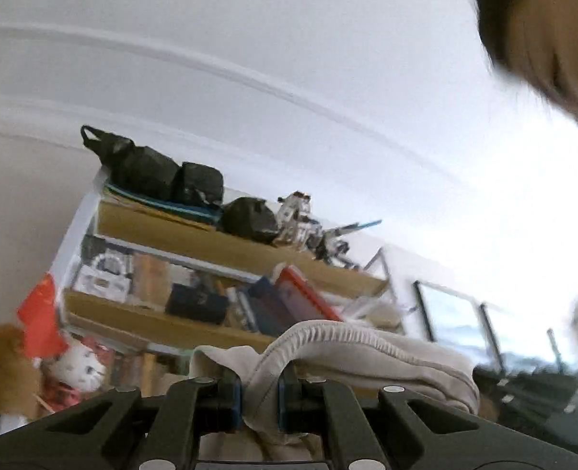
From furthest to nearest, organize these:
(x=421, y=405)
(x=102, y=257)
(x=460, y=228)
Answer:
(x=460, y=228) > (x=102, y=257) > (x=421, y=405)

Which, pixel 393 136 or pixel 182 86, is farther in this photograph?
pixel 393 136

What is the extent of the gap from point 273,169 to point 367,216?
1.425 ft

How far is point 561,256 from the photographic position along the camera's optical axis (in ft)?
5.539

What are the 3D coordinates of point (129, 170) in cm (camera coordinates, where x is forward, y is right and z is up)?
(83.3, -39.6, 17.0)

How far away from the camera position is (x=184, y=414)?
0.075 metres

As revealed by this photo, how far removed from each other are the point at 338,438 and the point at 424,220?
1.540m

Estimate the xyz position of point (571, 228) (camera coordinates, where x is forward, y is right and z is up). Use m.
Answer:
(1.581, 1.617, 0.092)

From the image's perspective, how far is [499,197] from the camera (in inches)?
57.03

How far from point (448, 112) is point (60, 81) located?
143.3 cm

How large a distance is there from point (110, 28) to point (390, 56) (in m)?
0.947

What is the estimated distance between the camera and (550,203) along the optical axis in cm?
147.9

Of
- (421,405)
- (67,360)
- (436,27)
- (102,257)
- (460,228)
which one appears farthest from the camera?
(460,228)

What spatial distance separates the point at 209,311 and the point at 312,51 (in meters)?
0.898

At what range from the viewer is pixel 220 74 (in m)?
1.103

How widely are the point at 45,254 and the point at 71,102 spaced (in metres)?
0.616

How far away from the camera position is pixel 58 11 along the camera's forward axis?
86.8 cm

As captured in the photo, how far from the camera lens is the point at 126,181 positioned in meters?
0.845

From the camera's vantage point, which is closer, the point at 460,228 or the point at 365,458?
the point at 365,458

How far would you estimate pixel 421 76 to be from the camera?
1.150m

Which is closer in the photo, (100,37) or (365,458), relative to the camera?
(365,458)

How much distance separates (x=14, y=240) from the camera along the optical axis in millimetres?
786

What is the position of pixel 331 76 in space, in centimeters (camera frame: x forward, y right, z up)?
(114.2, 15.1, 54.2)
